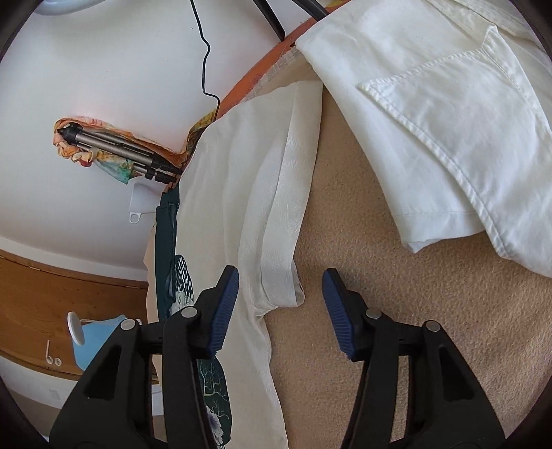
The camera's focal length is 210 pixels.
Question: How far is the spot at pixel 430,116 from me, looking through this camera in mm? Number only.
Answer: 60

Question: How far is the spot at pixel 269,382 from me, looking through this camera in mm? Number only.
Answer: 119

Question: How far is the spot at pixel 142,231 from me, looking through this camera in mm? Number only.
Answer: 809

Question: How far is the spot at pixel 289,110 from me, looking through this camera in mm? Number only.
Answer: 154

